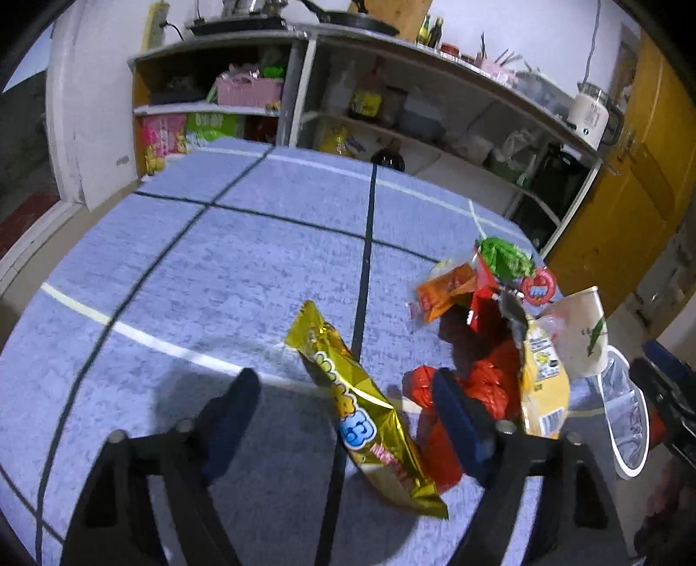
> Quick one: depth of the gold snack wrapper seen at x=363, y=413? Reply in plain English.
Somewhere near 4.5 inches.
> Compare the depth of the red crumpled bag seen at x=486, y=387 and the blue checked tablecloth seen at x=217, y=270; which is closer to the camera? Reply in plain English.
The red crumpled bag is closest.
> Please compare the orange sachet seen at x=448, y=289 and the spot at x=495, y=273 and say which is nearer to the camera. Reply in plain English.
The orange sachet seen at x=448, y=289.
> How far away from the viewer does the spot at x=553, y=251 sit? Reply in plain English.
It's about 35.4 inches away.
> Calculate the distance from the spot at x=495, y=273 to the orange sachet seen at x=448, y=289. Reply in plain English.
About 5.1 inches apart.
> Please report the distance between the lens and the spot at x=484, y=376. Reply in plain English.
Approximately 5.0 inches.
> What's the length of the vector from the spot at x=324, y=230 to the blue checked tablecloth seen at x=217, y=270? Reply in plain English.
It comes to 4.2 inches.
> Tell me: the spot at x=324, y=230 or the spot at x=158, y=337, which is nearer the camera? Reply in plain English.
I'd say the spot at x=158, y=337.
